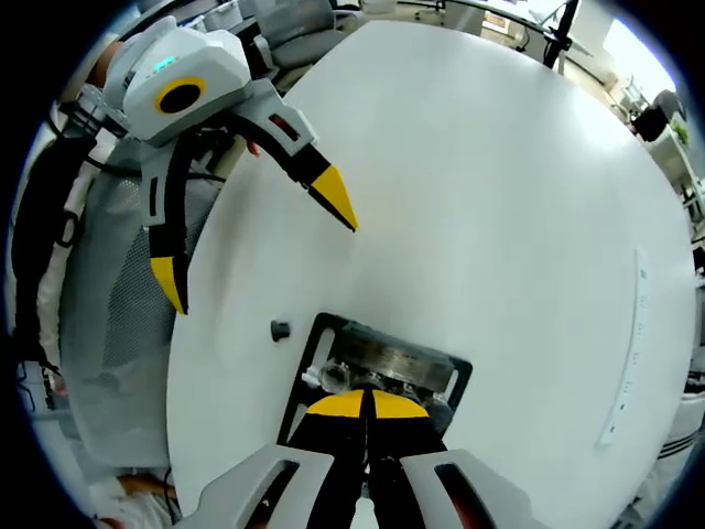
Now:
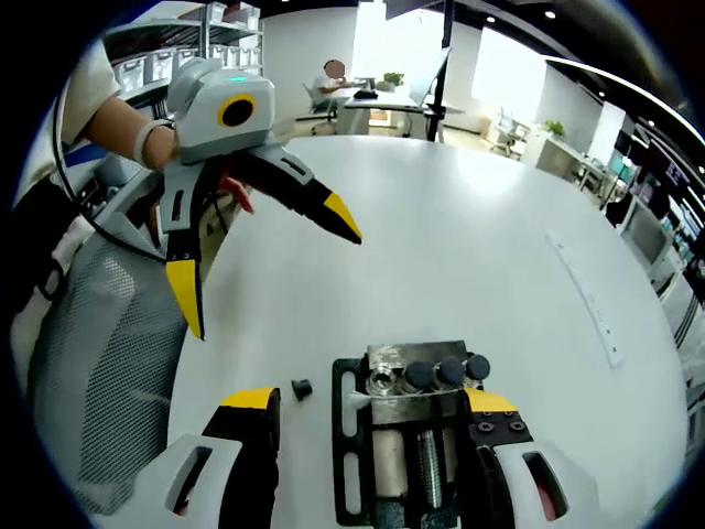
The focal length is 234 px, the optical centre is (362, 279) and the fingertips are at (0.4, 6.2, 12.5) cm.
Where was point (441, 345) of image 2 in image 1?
[425, 361]
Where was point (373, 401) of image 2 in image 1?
[321, 389]
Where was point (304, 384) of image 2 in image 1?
[282, 328]
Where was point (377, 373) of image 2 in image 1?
[335, 365]
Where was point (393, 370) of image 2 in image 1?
[351, 371]
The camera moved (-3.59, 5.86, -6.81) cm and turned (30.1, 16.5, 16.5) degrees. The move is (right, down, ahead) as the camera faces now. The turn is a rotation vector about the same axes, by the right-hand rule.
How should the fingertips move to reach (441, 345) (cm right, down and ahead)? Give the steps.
Same point in image 1: (425, 361)
Lens distortion: small
Corrected for the turn = (425, 361) rotated by (-30.1, -16.5, -16.5) degrees = (415, 514)
Parallax in y = 514 - 345 = 169 px
Pixels from centre = 514 - 279 = 235 px
Depth = (focal length * move down - pixels from centre * move ahead) / parallax = (234 * 5.86 - 235 * (-6.81)) / 169 = (1371.24 - (-1600.35)) / 169 = 2971.59 / 169 = 17.6 cm
Right of the camera ≈ 6.3 cm
Down from the camera ≈ 5.3 cm
Offset = (right, down, depth) - fingertips = (6.3, 5.3, 17.6) - (0.4, 6.2, 12.5) = (5.9, -0.9, 5.1) cm
Between the fingers? no
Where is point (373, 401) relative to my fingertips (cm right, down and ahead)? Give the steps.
Same point in image 1: (321, 389)
Lens distortion: small
Corrected for the turn = (321, 389) rotated by (-30.1, -16.5, -16.5) degrees = (280, 678)
Parallax in y = 678 - 401 = 277 px
Pixels from centre = 678 - 279 = 399 px
Depth = (focal length * move down - pixels from centre * move ahead) / parallax = (234 * 5.86 - 399 * (-6.81)) / 277 = (1371.24 - (-2717.19)) / 277 = 4088.43 / 277 = 14.8 cm
Right of the camera ≈ 0.8 cm
Down from the camera ≈ 8.6 cm
Offset = (right, down, depth) - fingertips = (0.8, 8.6, 14.8) - (0.4, 6.2, 12.5) = (0.4, 2.4, 2.3) cm
Between the fingers? no
